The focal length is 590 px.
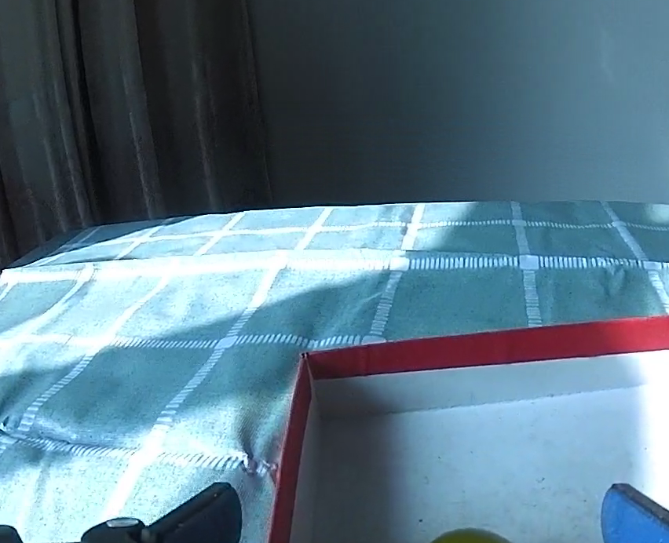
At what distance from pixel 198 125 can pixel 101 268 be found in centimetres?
74.0

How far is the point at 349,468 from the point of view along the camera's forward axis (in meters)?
0.23

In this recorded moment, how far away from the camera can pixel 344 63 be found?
115.9 centimetres

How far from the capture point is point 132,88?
0.93 meters

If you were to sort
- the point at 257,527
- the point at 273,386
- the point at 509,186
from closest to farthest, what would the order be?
the point at 257,527 → the point at 273,386 → the point at 509,186

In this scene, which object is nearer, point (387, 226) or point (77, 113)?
point (387, 226)

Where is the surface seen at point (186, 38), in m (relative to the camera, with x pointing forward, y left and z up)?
(1.090, 0.306, 0.470)

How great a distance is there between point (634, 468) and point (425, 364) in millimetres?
102

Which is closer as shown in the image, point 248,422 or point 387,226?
point 248,422

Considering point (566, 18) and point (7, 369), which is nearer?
point (7, 369)

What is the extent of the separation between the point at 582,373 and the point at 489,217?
279mm

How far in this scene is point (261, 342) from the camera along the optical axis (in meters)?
0.34

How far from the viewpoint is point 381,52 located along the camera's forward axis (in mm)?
1115

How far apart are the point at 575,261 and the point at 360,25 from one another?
885 millimetres

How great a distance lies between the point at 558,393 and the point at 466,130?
36.09 inches

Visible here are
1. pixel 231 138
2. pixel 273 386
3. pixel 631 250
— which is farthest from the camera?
pixel 231 138

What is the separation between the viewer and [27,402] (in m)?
0.31

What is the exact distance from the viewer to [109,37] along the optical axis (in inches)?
34.57

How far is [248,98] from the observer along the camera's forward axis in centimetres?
126.2

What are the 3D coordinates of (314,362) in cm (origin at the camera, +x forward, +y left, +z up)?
(25.6, 0.9, -4.0)

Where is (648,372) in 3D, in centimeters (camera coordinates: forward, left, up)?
(24.7, -14.9, -4.6)

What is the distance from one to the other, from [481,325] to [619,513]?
0.739ft

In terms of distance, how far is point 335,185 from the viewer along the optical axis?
1.27m
